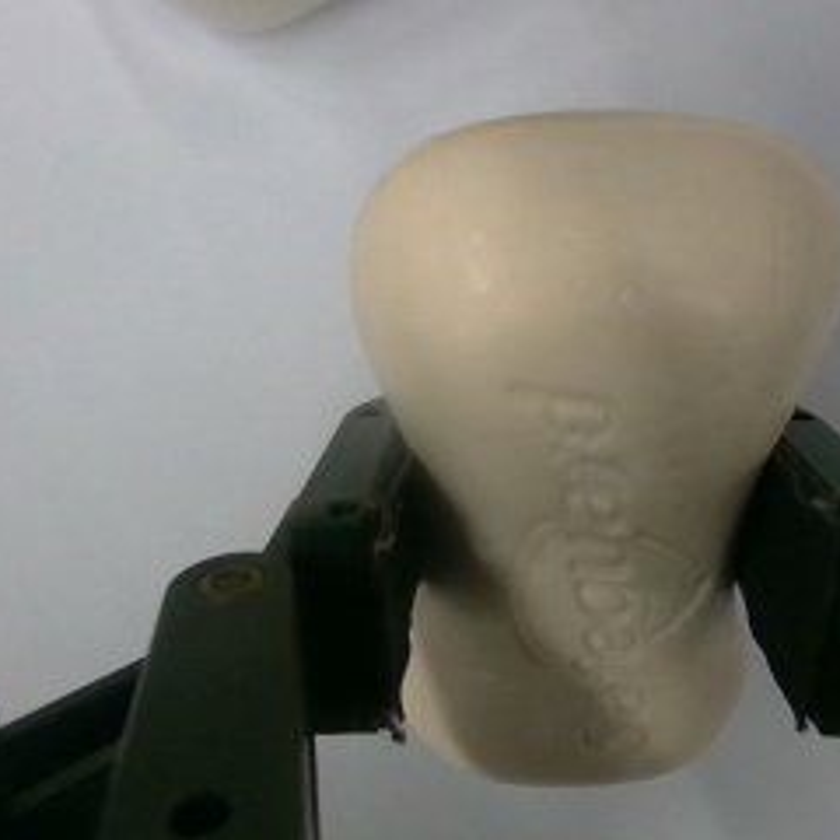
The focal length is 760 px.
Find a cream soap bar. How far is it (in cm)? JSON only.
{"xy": [600, 278], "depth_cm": 6.1}
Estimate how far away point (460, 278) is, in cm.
6.4
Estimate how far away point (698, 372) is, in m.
0.07
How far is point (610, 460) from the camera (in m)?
0.07
